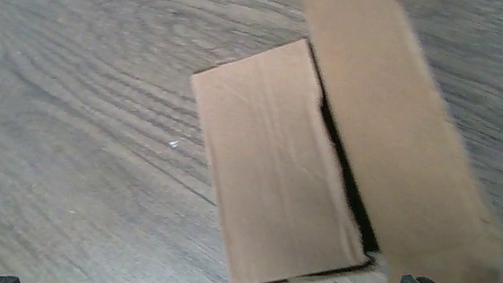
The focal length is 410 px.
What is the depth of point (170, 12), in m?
0.35
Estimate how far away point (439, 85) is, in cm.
26.2
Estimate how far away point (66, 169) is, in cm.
34.0
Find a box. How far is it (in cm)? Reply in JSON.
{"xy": [404, 109], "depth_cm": 12.9}
